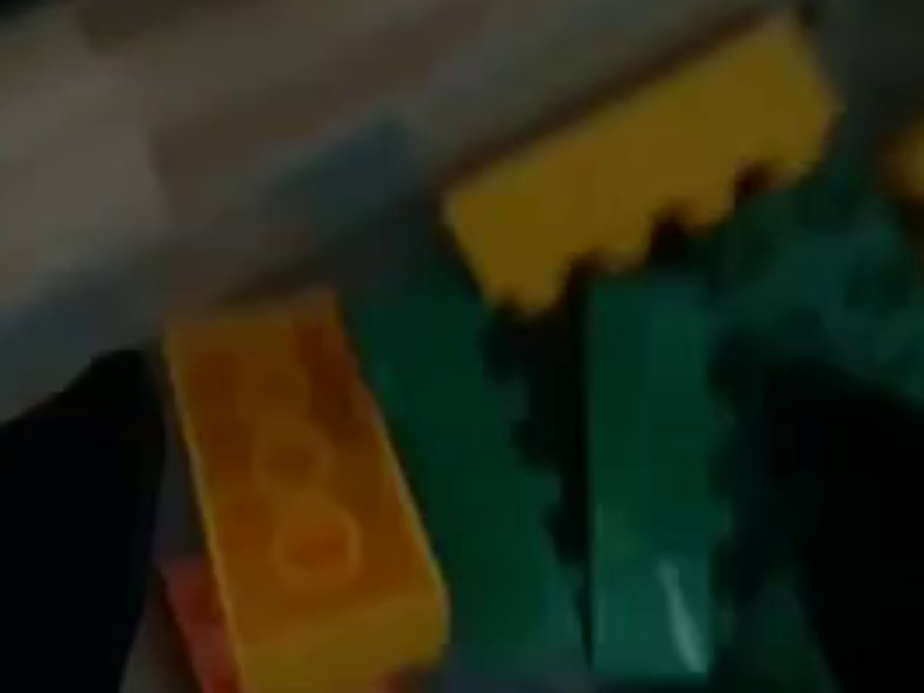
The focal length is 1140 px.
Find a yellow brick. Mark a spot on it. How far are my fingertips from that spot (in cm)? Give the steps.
Where the fingertips would meet: at (484, 418), depth: about 11.0 cm
Yellow brick: at (561, 208), depth: about 18.5 cm
Forward = object depth - fingertip depth = 18.5 - 11.0 = 7.5 cm
Right of the fingertips: about 2.0 cm
Down from the fingertips: about -2.1 cm
Distance = sqrt(forward^2 + right^2 + down^2) = sqrt(7.5^2 + 2.0^2 + (-2.1)^2) = 8.0 cm
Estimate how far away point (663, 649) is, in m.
0.177
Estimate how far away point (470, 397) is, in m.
0.184
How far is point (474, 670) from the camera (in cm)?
19.7
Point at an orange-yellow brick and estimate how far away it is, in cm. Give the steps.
Location: (327, 579)
Edge pixels: (258, 311), (357, 690)
Size in pixels = sqrt((357 - 258)^2 + (690 - 311)^2) = 392 px
Actual size: about 6.3 cm
Distance = focal length * actual size / size in pixels = 1140 * 6.3 / 392 = 18.3 cm
